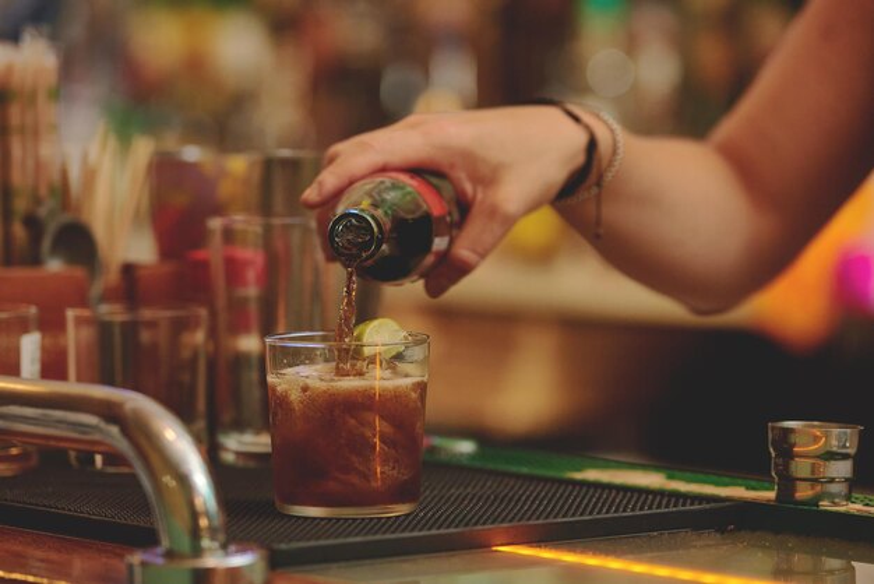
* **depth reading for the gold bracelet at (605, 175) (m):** 1.4
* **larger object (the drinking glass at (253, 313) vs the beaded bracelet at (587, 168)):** drinking glass
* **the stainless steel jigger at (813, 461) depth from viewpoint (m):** 1.1
